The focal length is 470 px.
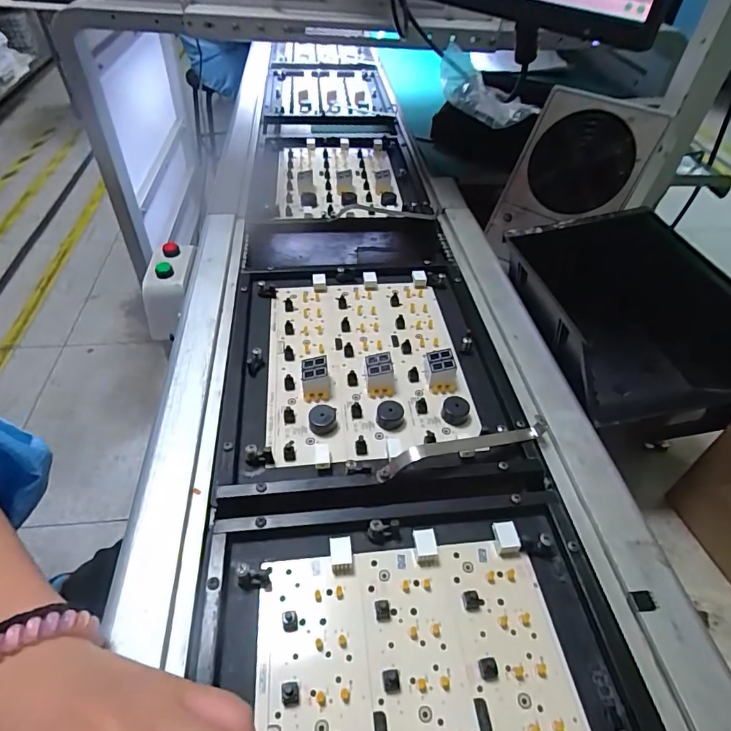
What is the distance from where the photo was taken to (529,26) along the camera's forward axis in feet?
1.498

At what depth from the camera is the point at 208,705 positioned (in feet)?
0.634

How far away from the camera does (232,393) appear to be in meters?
0.374

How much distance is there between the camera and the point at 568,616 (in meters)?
0.275

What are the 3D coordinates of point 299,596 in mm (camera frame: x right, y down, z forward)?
(-39, 136, 275)

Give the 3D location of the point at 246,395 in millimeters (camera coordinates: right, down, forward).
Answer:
(-96, 25, 377)

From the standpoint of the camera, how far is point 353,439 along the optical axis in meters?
0.351

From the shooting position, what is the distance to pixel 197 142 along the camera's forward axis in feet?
6.928

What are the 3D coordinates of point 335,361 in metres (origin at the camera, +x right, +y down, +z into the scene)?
(-0.027, -0.004, 0.413)

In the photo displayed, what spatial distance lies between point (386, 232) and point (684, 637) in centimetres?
65.0

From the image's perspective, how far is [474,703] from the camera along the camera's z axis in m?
0.242

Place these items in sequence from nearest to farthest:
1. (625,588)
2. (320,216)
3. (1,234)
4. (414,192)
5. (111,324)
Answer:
(625,588)
(320,216)
(414,192)
(111,324)
(1,234)

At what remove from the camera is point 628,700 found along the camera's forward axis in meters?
0.242

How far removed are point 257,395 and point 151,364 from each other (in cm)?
116.6

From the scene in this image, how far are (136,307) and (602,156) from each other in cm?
151.7

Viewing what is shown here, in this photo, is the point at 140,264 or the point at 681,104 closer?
the point at 681,104

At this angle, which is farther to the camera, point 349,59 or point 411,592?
point 349,59

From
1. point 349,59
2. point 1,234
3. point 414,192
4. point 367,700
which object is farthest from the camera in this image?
point 1,234

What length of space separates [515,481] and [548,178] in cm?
41.5

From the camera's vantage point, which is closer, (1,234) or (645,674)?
(645,674)

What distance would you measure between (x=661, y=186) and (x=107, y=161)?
3.219ft

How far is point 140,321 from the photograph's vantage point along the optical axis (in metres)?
1.591

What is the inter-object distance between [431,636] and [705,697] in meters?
0.140
